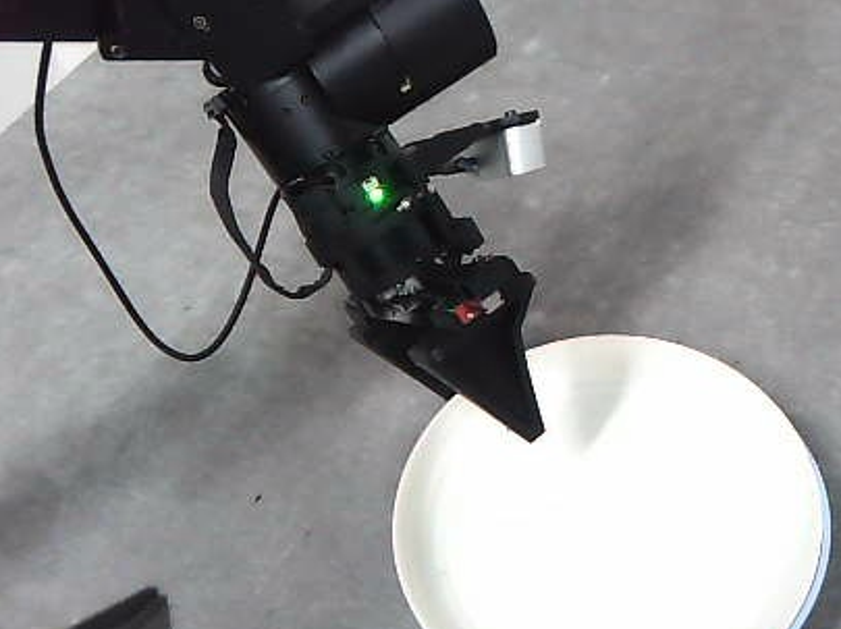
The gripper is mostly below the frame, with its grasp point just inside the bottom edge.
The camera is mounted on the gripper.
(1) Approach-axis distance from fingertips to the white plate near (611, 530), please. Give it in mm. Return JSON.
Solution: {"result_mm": 307}
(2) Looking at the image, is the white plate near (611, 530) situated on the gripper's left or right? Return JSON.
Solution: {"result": "right"}
